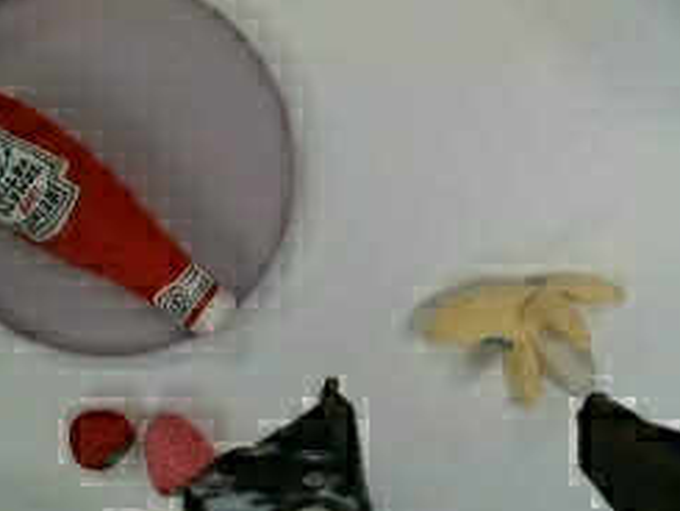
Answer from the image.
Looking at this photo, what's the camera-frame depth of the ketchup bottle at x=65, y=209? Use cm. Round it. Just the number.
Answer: 51
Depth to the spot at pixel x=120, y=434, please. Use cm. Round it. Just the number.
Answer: 55
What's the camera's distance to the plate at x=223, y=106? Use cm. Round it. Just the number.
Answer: 58
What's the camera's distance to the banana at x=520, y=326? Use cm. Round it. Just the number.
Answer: 58
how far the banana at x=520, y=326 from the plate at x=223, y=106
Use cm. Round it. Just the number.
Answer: 25
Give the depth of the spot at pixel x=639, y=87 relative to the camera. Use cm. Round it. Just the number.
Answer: 61
